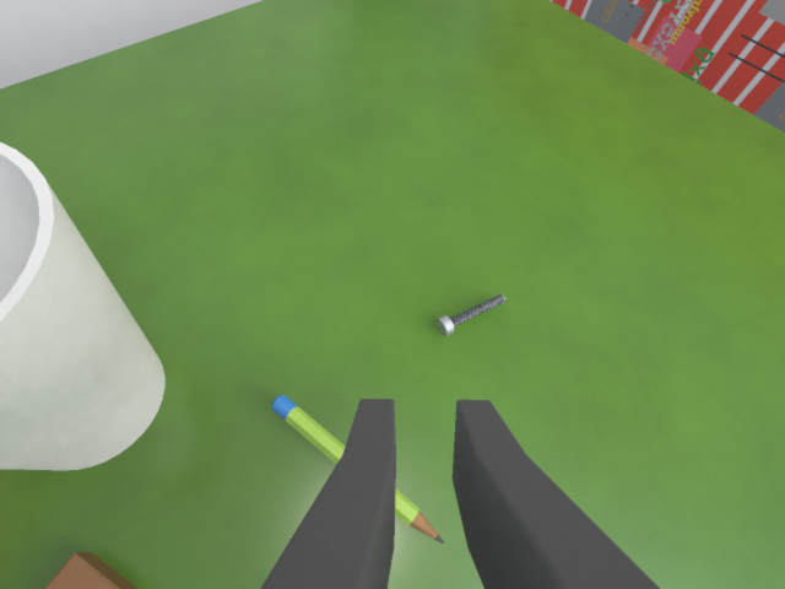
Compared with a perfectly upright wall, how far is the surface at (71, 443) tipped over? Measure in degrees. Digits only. 7
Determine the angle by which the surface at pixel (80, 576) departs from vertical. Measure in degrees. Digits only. 90
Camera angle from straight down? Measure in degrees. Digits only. 30
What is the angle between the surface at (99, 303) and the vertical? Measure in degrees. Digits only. 7
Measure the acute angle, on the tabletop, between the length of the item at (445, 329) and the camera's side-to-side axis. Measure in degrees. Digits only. 28
